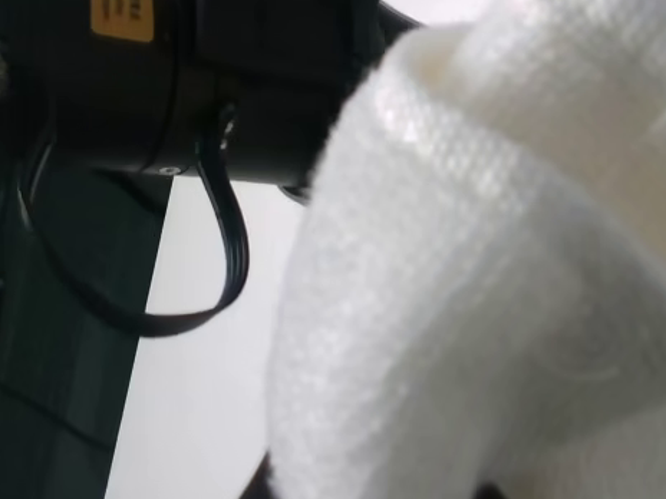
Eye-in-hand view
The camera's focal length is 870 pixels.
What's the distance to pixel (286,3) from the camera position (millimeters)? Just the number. 204
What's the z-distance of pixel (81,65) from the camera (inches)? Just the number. 7.3
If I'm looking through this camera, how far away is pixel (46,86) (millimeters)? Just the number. 184
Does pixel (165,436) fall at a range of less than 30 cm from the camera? Nope
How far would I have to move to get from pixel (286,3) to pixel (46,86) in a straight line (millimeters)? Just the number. 58
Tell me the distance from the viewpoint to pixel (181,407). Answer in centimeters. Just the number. 56.1
